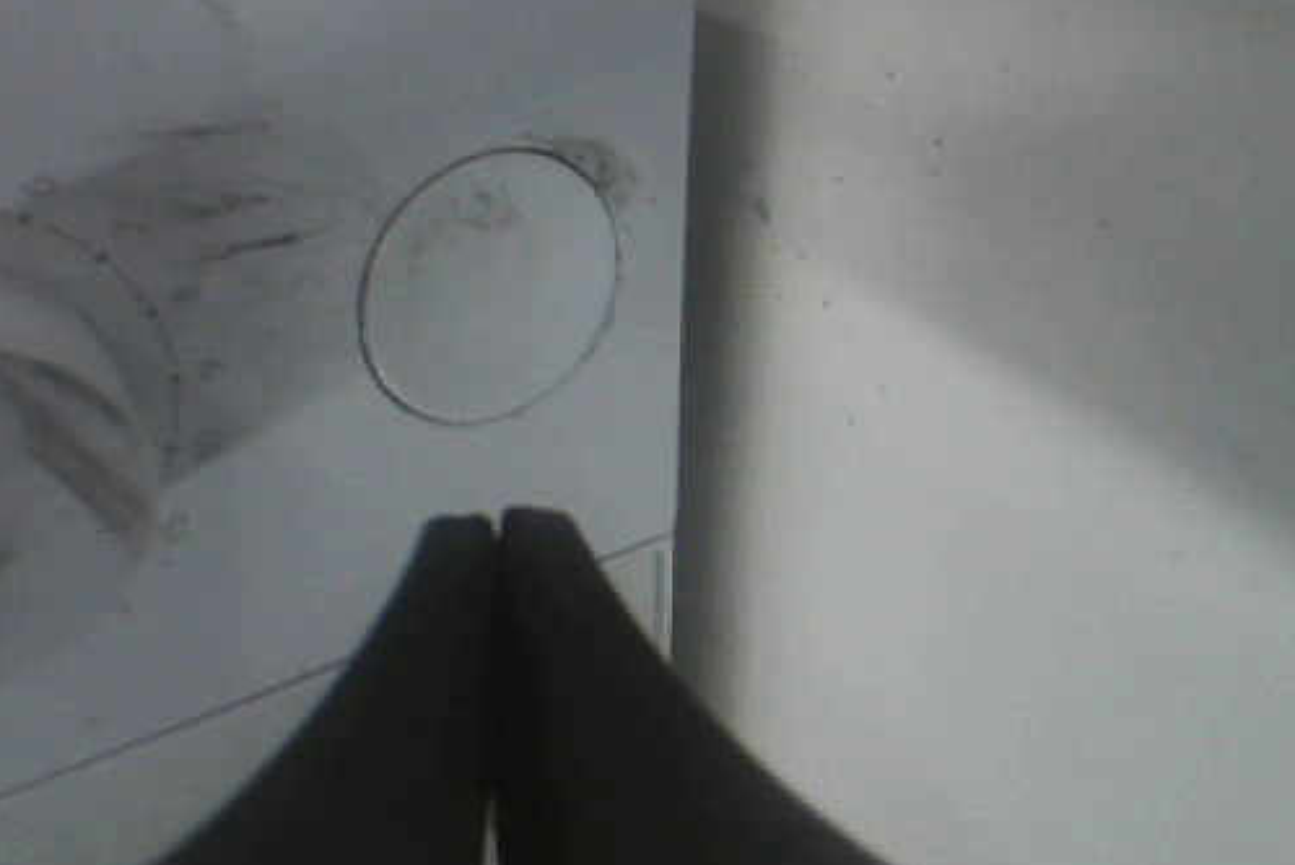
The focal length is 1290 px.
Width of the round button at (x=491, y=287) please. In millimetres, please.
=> About 36 mm, judging by the image.
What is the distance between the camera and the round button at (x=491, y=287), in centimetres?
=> The camera is 15.5 cm from the round button at (x=491, y=287).
